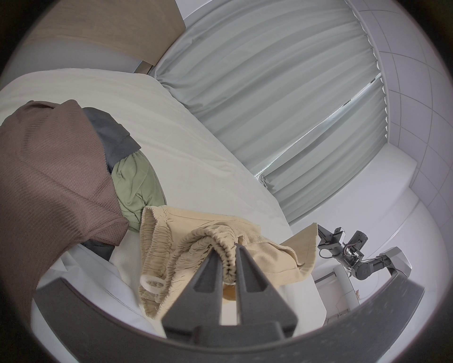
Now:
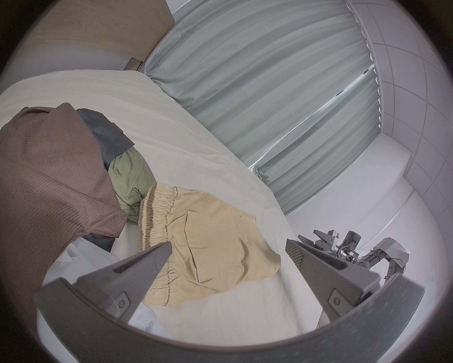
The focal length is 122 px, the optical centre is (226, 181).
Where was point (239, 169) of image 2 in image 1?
[246, 177]
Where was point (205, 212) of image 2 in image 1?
[211, 222]
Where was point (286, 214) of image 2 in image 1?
[290, 224]
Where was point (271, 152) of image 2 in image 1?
[277, 161]
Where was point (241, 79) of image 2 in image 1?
[250, 87]
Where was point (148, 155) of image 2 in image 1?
[155, 159]
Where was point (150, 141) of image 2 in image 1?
[157, 145]
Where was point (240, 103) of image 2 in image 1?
[248, 111]
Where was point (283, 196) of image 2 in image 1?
[288, 205]
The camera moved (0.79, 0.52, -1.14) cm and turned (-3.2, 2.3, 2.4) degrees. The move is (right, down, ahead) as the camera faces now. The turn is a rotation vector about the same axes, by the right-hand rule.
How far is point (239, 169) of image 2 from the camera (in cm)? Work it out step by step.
In image 1: (246, 177)
Lens distortion: small
With the camera's turn undone = (246, 177) rotated by (3.2, -2.3, -2.4) degrees = (241, 169)
Disparity in x = 241 - 239 = 2 px, too small to triangulate
Depth by eye ≈ 98.2 cm
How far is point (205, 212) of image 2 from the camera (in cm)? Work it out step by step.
In image 1: (211, 222)
Lens distortion: small
With the camera's turn undone = (211, 222) rotated by (3.2, -2.3, -2.4) degrees = (208, 215)
Disparity in x = 208 - 205 = 3 px, too small to triangulate
Depth by eye ≈ 26.0 cm
